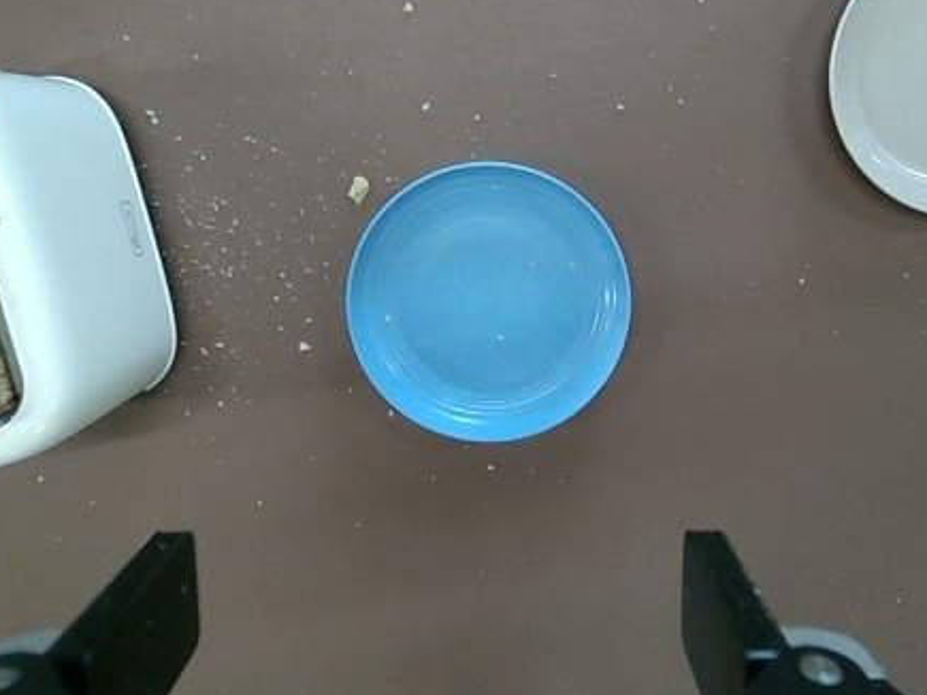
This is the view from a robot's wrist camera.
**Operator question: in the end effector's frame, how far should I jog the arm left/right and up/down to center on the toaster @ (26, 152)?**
Left by 24.9 cm, up by 8.3 cm.

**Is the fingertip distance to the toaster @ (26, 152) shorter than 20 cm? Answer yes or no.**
No.

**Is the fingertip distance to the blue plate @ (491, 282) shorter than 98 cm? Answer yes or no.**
Yes.

